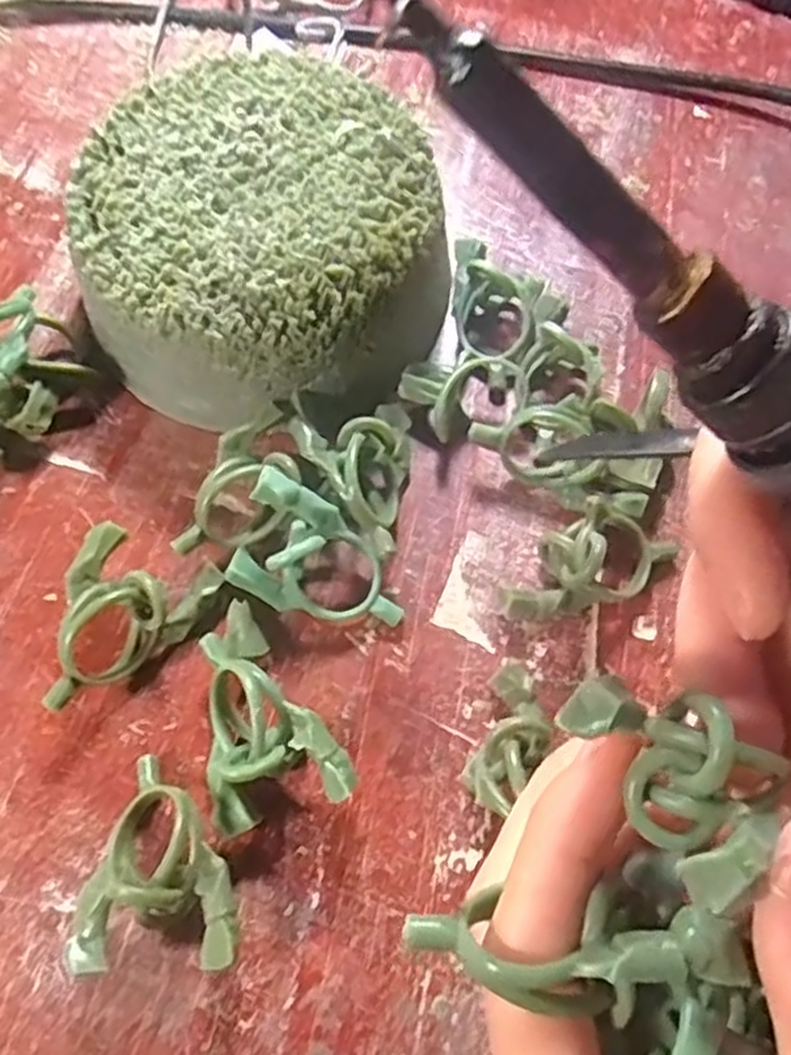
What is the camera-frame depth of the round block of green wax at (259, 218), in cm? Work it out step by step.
Edges: (66, 234), (447, 234)
Physical size parallel to the image plane ≈ 11.1 cm
Size in the image = 447 − 66 = 381 px
Focal length ≈ 770 px
Distance from the camera = focal length × physical size / size in the image = 770 × 11.1 / 381 = 22.4 cm
